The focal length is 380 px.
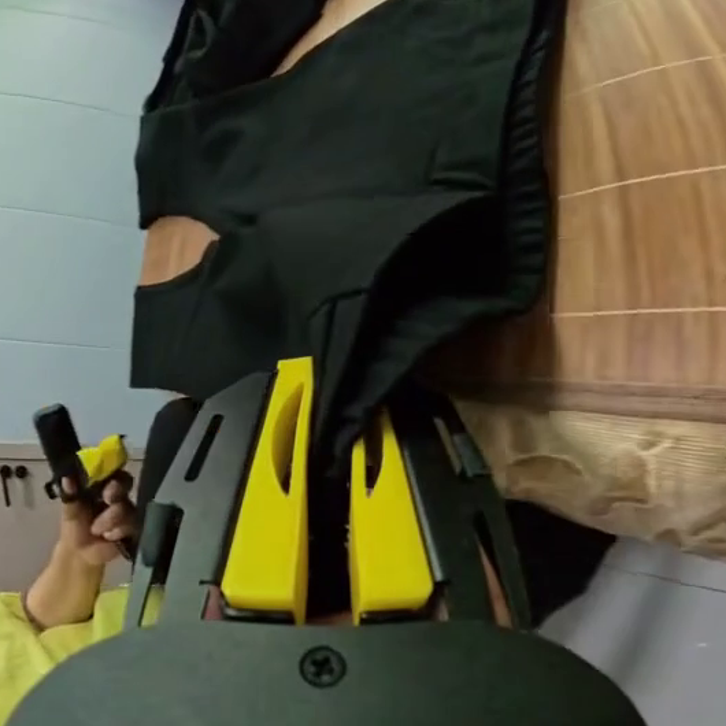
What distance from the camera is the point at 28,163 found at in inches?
40.43

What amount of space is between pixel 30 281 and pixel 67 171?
0.475 m

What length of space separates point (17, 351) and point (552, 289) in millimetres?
1626

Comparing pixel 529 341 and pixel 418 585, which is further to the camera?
pixel 529 341

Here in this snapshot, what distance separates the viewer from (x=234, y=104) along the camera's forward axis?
445mm

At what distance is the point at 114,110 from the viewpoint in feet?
3.994

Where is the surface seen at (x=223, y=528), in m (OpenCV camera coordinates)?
(-0.027, 0.032, 0.066)

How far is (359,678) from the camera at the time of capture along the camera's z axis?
0.041 m

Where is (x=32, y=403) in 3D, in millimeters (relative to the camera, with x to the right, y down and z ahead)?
(-1234, 140, 1082)

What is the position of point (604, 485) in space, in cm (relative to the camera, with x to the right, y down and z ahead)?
(10.3, 5.0, 13.9)

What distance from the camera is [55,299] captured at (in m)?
1.136

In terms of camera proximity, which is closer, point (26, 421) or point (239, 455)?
point (239, 455)

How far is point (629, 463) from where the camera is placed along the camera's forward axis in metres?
0.130

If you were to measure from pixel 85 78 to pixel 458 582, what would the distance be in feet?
6.805

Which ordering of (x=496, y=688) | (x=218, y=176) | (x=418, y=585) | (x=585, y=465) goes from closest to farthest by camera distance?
1. (x=496, y=688)
2. (x=418, y=585)
3. (x=585, y=465)
4. (x=218, y=176)

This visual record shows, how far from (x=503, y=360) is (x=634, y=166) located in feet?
0.353

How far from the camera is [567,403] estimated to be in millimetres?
151

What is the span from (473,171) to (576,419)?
13.0 centimetres

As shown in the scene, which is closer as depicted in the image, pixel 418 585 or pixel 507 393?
pixel 418 585

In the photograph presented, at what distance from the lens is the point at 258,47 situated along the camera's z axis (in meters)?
0.408

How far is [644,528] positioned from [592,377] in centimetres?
7.4

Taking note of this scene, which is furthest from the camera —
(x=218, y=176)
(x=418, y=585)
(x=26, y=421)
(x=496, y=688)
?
(x=26, y=421)

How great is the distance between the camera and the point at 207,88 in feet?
1.545
